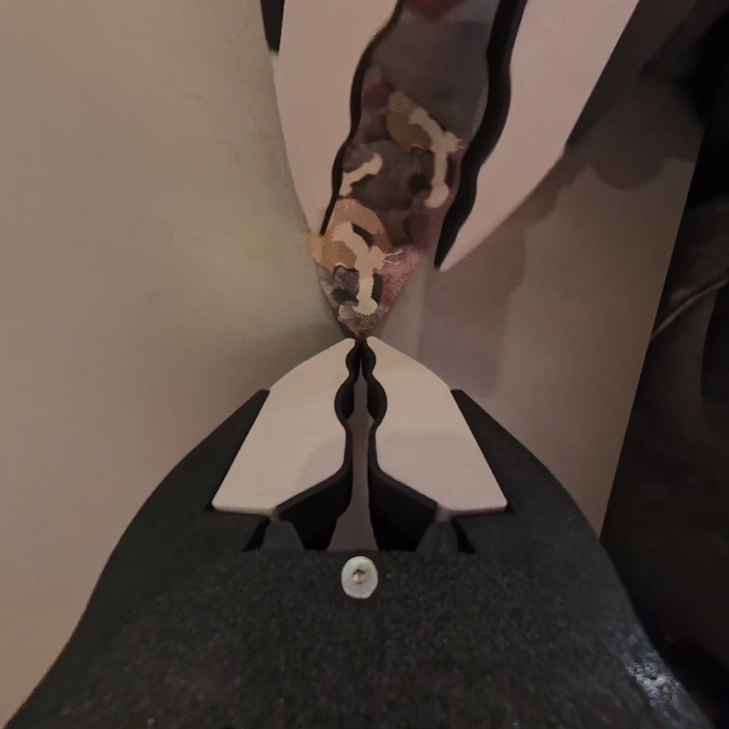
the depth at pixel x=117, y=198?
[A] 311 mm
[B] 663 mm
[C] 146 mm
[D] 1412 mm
C
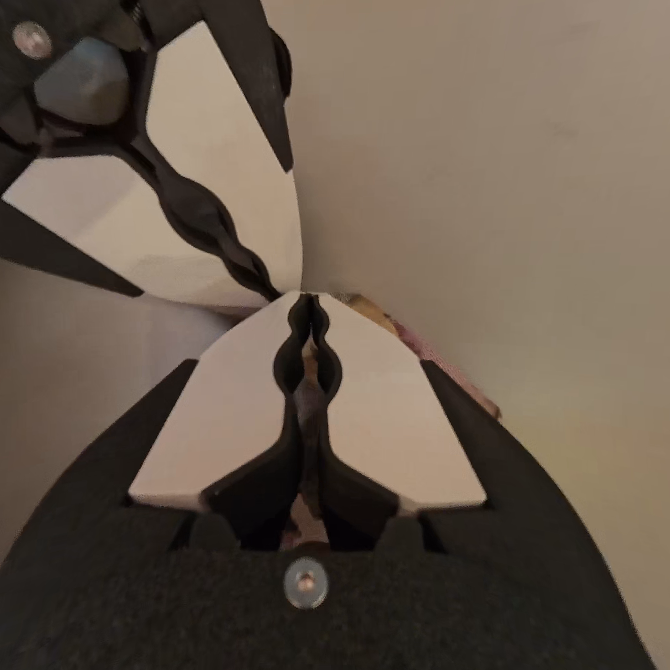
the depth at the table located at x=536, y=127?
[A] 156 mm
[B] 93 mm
A
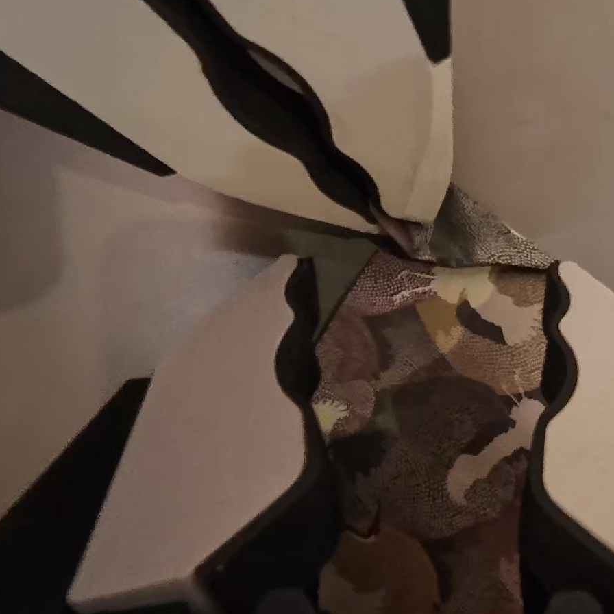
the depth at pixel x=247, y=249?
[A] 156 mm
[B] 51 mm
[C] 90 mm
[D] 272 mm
A
